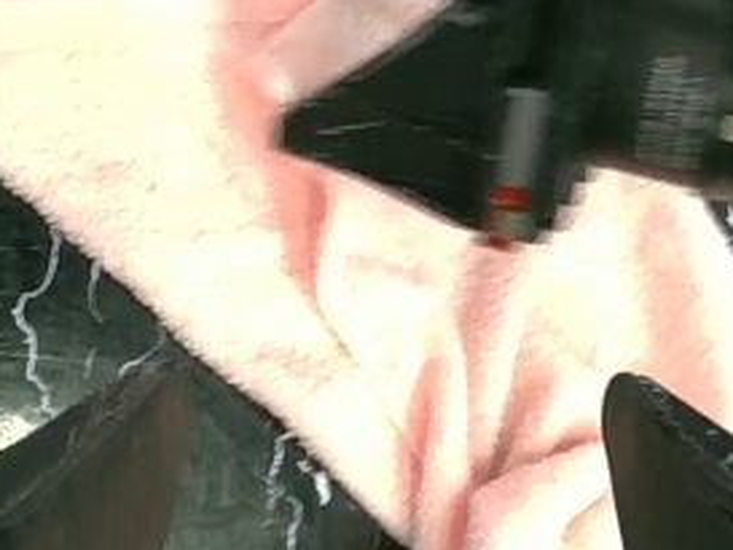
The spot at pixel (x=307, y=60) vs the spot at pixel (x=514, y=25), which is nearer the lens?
spot at pixel (x=514, y=25)

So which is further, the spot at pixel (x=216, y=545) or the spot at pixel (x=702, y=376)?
spot at pixel (x=702, y=376)

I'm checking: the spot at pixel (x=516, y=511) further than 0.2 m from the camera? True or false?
True

